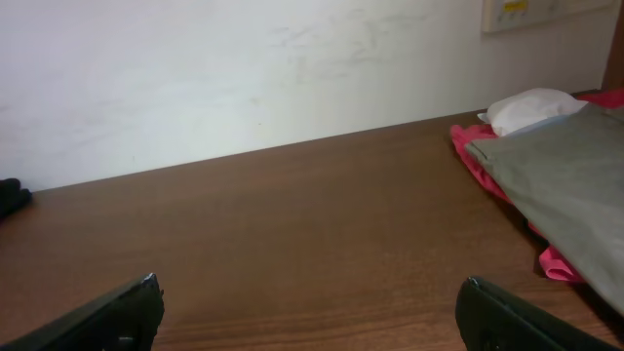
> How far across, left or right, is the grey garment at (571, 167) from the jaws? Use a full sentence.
Compared with the fingertips, the grey garment at (571, 167) sits off to the side by 28.7 cm to the right.
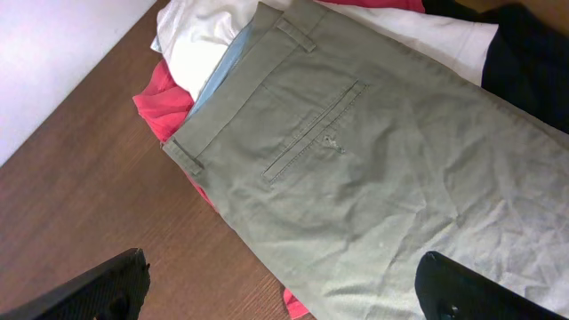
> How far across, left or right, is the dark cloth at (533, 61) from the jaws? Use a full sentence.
Compared with the fingertips, the dark cloth at (533, 61) sits off to the side by 24.0 cm to the right.
